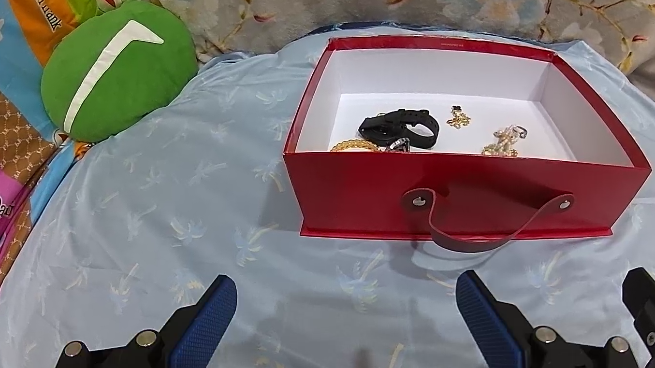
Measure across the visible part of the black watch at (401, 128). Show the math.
Physical span ≈ 9.1 cm
Endpoints: (360, 126), (439, 130)
Apparent span = √((439 − 360)² + (130 − 126)²) = 79 px
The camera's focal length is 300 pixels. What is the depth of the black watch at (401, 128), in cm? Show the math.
Distance = focal length × physical span / apparent span = 300 × 9.1 / 79 = 34.6 cm
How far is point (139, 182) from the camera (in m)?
0.342
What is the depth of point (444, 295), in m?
0.212
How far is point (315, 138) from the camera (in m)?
0.292
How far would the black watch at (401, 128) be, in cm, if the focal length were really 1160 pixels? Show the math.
Distance = focal length × physical span / apparent span = 1160 × 9.1 / 79 = 133.6 cm
